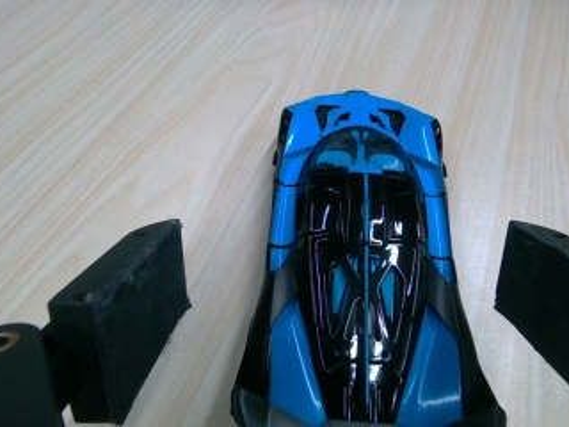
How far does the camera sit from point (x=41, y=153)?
18.7 cm.
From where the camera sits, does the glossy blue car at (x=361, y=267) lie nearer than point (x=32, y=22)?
Yes.
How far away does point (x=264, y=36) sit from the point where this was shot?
22.8 cm.
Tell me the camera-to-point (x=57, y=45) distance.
22.9 cm.
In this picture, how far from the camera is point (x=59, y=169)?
18.1 cm.
